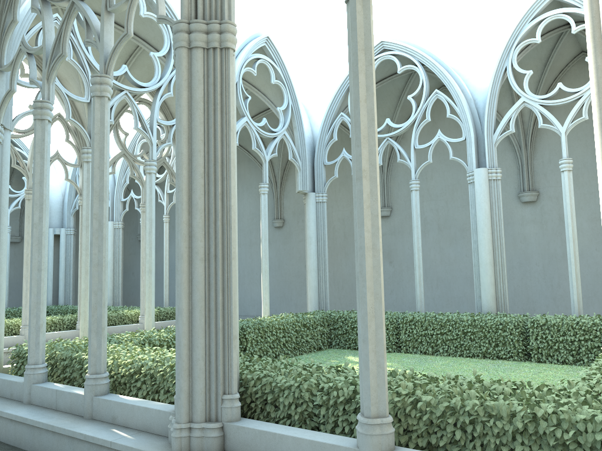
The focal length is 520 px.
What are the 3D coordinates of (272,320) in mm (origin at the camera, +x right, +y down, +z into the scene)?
(-587, 1981, 10844)

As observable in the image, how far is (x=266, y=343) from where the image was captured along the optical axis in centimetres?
1065

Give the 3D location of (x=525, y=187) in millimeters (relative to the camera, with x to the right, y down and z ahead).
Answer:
(6418, -1078, 14941)

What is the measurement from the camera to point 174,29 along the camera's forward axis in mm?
4651

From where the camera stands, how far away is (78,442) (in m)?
5.00

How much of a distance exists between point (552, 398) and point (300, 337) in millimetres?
8189

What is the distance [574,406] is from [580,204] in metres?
12.6

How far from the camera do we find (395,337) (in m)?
11.6

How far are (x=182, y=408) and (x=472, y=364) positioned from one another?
696 cm

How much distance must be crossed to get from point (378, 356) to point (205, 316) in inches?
62.7

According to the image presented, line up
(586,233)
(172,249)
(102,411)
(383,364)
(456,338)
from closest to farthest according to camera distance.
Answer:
(383,364) → (102,411) → (456,338) → (586,233) → (172,249)

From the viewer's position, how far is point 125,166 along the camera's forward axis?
19.6 m

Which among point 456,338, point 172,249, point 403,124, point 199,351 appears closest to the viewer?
point 199,351

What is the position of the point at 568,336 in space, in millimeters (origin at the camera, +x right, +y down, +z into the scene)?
(4867, 2021, 9487)

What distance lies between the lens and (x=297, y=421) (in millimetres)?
4365

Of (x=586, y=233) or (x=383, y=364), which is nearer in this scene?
(x=383, y=364)

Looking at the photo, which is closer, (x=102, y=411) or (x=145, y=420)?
(x=145, y=420)

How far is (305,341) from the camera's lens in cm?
1159

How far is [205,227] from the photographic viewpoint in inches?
177

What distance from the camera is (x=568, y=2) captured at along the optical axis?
10848 millimetres

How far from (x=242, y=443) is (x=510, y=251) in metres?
12.9

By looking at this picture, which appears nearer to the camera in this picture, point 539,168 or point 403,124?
point 403,124

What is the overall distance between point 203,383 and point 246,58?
31.4 feet
